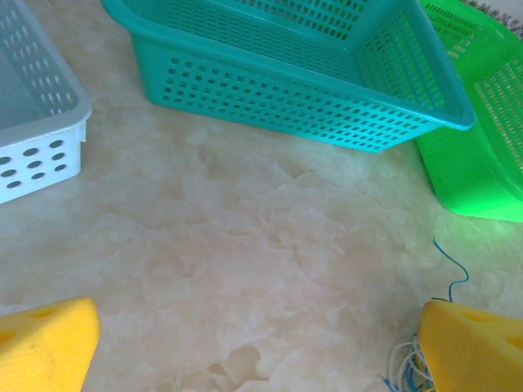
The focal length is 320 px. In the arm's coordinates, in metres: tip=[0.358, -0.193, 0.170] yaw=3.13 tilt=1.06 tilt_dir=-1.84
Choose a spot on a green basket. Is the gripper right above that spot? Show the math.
Green basket: at (475, 167)
Where the gripper would land: (163, 359)
Offset right in the image: about 0.285 m
Offset up in the image: about 0.188 m
Image right, in the arm's axes = (cos(yaw), sin(yaw)) = (cos(3.13), sin(3.13)) = (-1.000, 0.012)
Image up, in the arm's axes = (-sin(yaw), cos(yaw)) = (-0.012, -1.000)
Move = offset right * image right + offset up * image up = 0.285 * (-1.000, 0.012) + 0.188 * (-0.012, -1.000) = (-0.287, -0.185) m
New position = tip + move = (0.358, -0.193) + (-0.287, -0.185) = (0.071, -0.378) m
Distance to move = sqrt((-0.287)^2 + (-0.185)^2) = 0.341 m
Lined up (within 0.02 m)? 0.341 >= 0.02, so no
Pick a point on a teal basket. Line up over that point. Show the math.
Teal basket: at (353, 73)
Where the gripper would land: (163, 359)
Offset right in the image: about 0.207 m
Offset up in the image: about 0.373 m
Image right, in the arm's axes = (cos(yaw), sin(yaw)) = (cos(3.13), sin(3.13)) = (-1.000, 0.012)
Image up, in the arm's axes = (-sin(yaw), cos(yaw)) = (-0.012, -1.000)
Move = offset right * image right + offset up * image up = 0.207 * (-1.000, 0.012) + 0.373 * (-0.012, -1.000) = (-0.211, -0.371) m
New position = tip + move = (0.358, -0.193) + (-0.211, -0.371) = (0.147, -0.564) m
Distance to move = sqrt((-0.211)^2 + (-0.371)^2) = 0.427 m
Lined up to begin with (within 0.02 m)? 0.427 >= 0.02, so no
